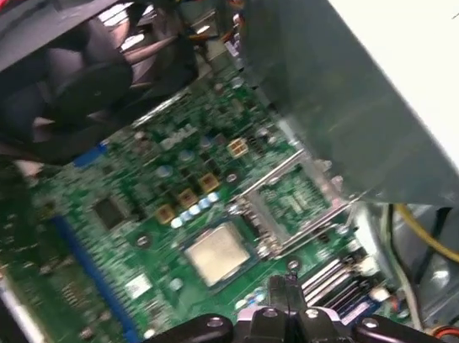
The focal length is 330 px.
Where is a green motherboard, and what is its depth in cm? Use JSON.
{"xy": [166, 229], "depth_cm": 23.2}
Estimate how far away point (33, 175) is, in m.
0.219
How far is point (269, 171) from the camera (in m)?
0.242
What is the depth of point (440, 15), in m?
0.109
